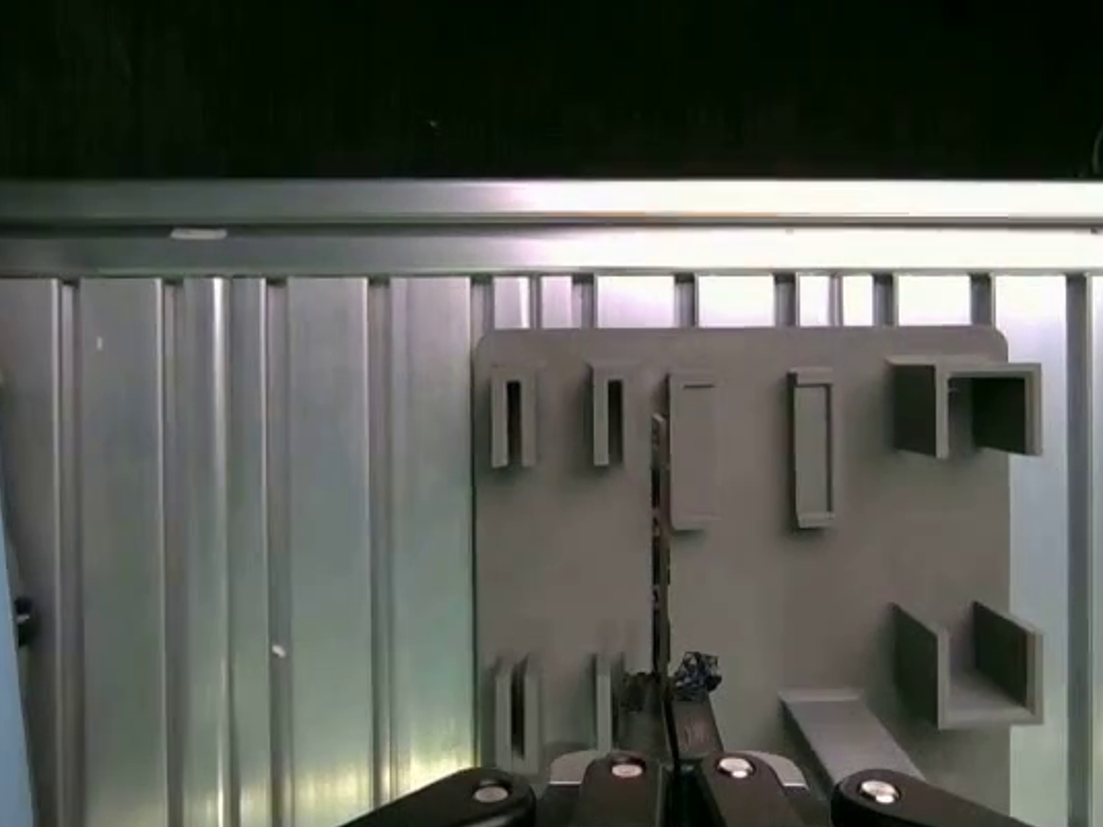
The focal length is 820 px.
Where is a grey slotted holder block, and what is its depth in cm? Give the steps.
Pixel: (815, 531)
Edge pixels: (477, 567), (1007, 567)
Size in the image = 1007 − 477 = 530 px
True size ≈ 20.6 cm
Depth = focal length × true size / size in the image = 820 × 20.6 / 530 = 31.9 cm
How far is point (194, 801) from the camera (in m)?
0.32
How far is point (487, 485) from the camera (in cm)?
31.2
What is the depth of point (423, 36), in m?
1.10
